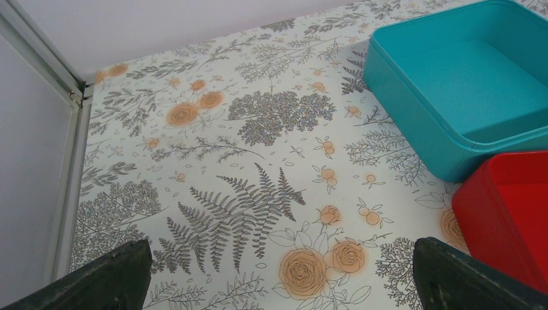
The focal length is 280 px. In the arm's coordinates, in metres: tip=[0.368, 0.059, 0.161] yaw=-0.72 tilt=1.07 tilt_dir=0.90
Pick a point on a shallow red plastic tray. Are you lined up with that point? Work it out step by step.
Shallow red plastic tray: pixel (501, 197)
Going straight down, the gripper lands: below the image
Error right in the image ≈ 0.148 m
Error up in the image ≈ 0.062 m
Image right, in the arm's axes = (cos(yaw), sin(yaw)) = (cos(-0.72), sin(-0.72)) = (0.752, -0.659)
Image up, in the arm's axes = (-sin(yaw), cos(yaw)) = (0.659, 0.752)
Move = error right × image right + error up × image up = 0.148 × (0.752, -0.659) + 0.062 × (0.659, 0.752) = (0.152, -0.051) m
Goal = tip + move = (0.368, 0.059) + (0.152, -0.051) = (0.520, 0.008) m
Length of the move = √(0.152² + (-0.051)²) = 0.160 m
Lined up (within 0.02 m)? 0.160 ≥ 0.02, so no
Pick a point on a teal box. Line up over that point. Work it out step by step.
Teal box: pixel (455, 72)
Going straight down, the gripper lands: below the image
Error right in the image ≈ 0.211 m
Error up in the image ≈ 0.261 m
Image right, in the arm's axes = (cos(yaw), sin(yaw)) = (cos(-0.72), sin(-0.72)) = (0.752, -0.659)
Image up, in the arm's axes = (-sin(yaw), cos(yaw)) = (0.659, 0.752)
Move = error right × image right + error up × image up = 0.211 × (0.752, -0.659) + 0.261 × (0.659, 0.752) = (0.331, 0.057) m
Goal = tip + move = (0.368, 0.059) + (0.331, 0.057) = (0.699, 0.116) m
Length of the move = √(0.331² + 0.057²) = 0.336 m
Lined up to begin with (within 0.02 m)? 0.336 ≥ 0.02, so no
